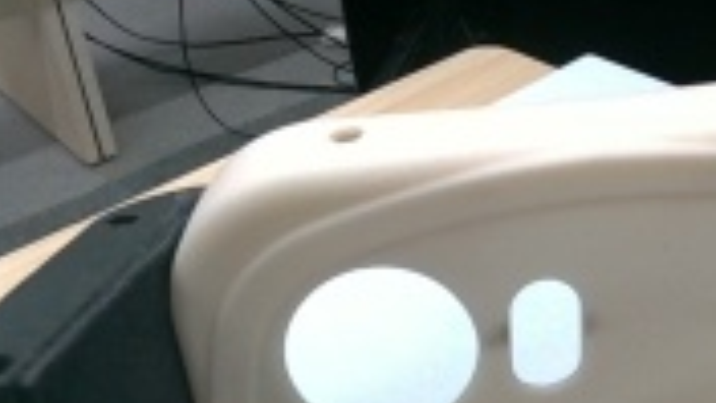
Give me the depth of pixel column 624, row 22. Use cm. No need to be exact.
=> 126
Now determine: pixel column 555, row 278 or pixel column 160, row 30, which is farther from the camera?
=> pixel column 160, row 30
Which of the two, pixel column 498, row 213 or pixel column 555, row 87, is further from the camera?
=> pixel column 555, row 87
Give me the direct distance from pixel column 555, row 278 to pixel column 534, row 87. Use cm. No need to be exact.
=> 48
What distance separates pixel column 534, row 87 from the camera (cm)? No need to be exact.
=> 55
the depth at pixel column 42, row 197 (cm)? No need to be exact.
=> 177
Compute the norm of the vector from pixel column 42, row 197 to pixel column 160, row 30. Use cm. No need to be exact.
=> 67
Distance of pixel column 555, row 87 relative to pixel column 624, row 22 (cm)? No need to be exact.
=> 79
